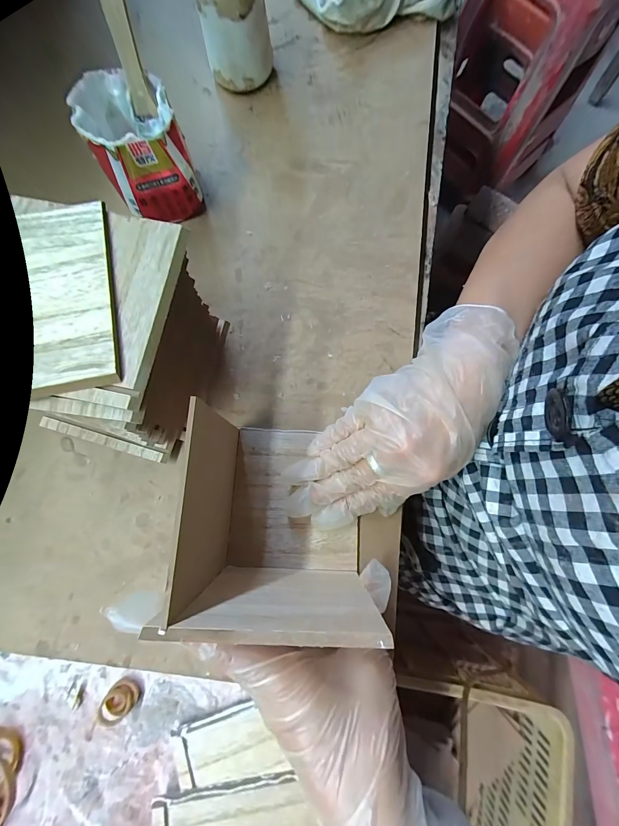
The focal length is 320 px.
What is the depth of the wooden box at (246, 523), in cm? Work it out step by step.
Edges: (139, 636), (393, 636)
Physical size ≈ 15.9 cm
Apparent size = 393 - 139 = 254 px
Distance from the camera = focal length × physical size / apparent size = 320 × 15.9 / 254 = 20.0 cm
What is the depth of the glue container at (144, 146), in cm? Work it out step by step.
Edges: (104, 69), (165, 222)
Physical size ≈ 13.4 cm
Apparent size = √((165 - 104)² + (222 - 69)²) = 165 px
Distance from the camera = focal length × physical size / apparent size = 320 × 13.4 / 165 = 26.0 cm
